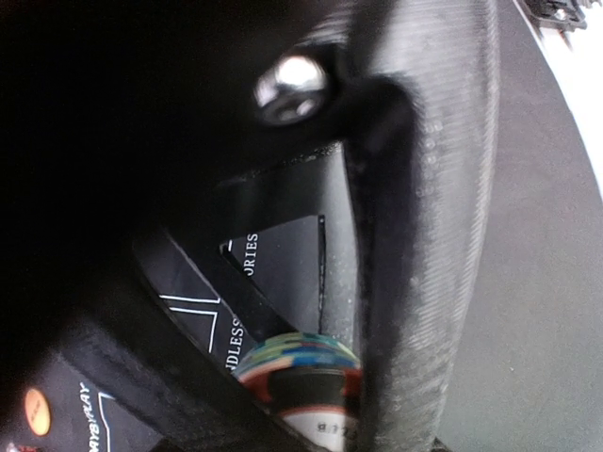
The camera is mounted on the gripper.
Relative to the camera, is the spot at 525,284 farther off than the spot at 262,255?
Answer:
Nope.
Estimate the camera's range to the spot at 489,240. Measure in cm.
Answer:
16.5
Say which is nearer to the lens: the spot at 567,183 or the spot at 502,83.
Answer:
spot at 567,183
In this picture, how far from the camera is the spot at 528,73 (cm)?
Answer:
19.5
